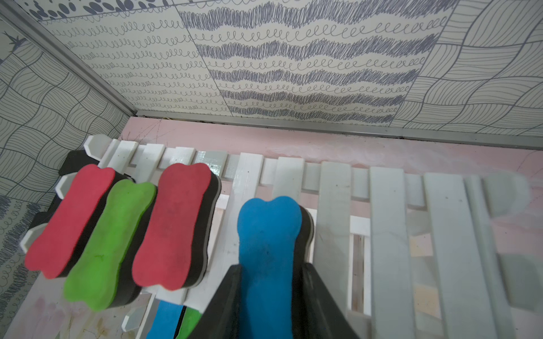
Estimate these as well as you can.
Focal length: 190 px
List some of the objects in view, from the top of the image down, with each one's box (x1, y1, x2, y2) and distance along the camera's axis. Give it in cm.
- red sponge: [25, 164, 118, 279]; 12.4 cm
- red sponge: [132, 164, 220, 290]; 10.8 cm
- green sponge: [64, 180, 156, 312]; 10.8 cm
- green sponge: [176, 307, 202, 339]; 22.4 cm

